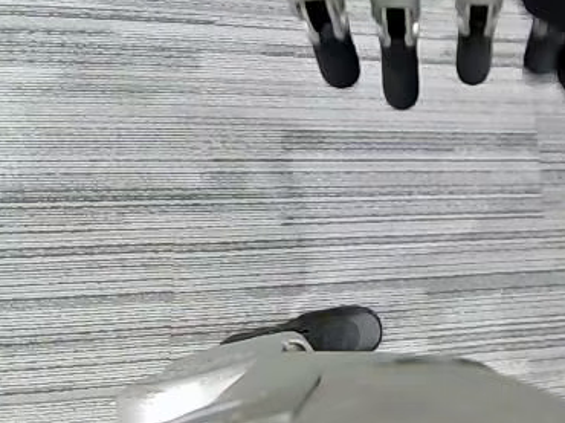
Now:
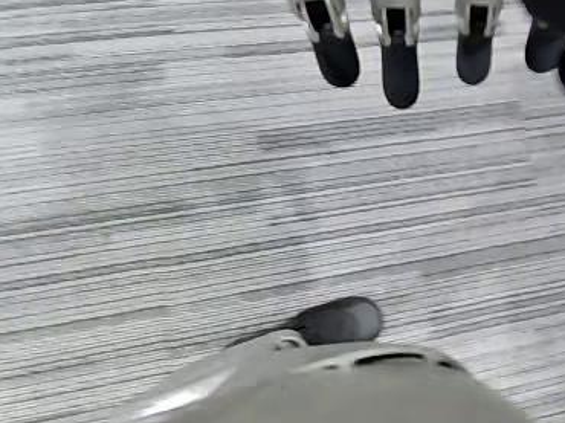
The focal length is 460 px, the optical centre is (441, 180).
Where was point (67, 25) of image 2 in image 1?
[109, 2]
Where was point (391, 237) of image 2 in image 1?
[398, 251]
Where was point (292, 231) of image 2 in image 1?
[304, 233]
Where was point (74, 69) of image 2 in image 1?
[110, 46]
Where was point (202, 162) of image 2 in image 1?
[224, 154]
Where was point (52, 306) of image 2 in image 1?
[60, 278]
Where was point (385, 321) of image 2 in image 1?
[385, 334]
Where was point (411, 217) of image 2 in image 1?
[421, 234]
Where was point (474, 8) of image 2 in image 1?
on the gripper
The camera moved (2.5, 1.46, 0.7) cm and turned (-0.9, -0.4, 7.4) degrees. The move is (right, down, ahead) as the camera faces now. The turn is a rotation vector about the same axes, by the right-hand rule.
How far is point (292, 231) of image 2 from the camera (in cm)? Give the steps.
Match in image 1: (304, 233)
Lens distortion: small
With the camera's turn undone = (304, 233) rotated by (0.9, 0.4, -7.4) degrees = (315, 243)
Shift in x = 315 - 292 = 23 px
Pixels from centre = 315 - 441 = -126 px
Depth = (focal length × move right - pixels from centre × move ahead) / shift = (460 × 2.5 - (-126) × 0.7) / 23 = (1150 - (-88.2)) / 23 = 1238.2 / 23 = 53.8 cm
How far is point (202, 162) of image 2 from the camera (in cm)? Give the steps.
Match in image 1: (224, 154)
Lens distortion: small
With the camera's turn undone = (224, 154) rotated by (0.9, 0.4, -7.4) degrees = (226, 175)
Shift in x = 226 - 202 = 24 px
Pixels from centre = 226 - 441 = -215 px
Depth = (focal length × move right - pixels from centre × move ahead) / shift = (460 × 2.5 - (-215) × 0.7) / 24 = (1150 - (-150.5)) / 24 = 1300.5 / 24 = 54.2 cm
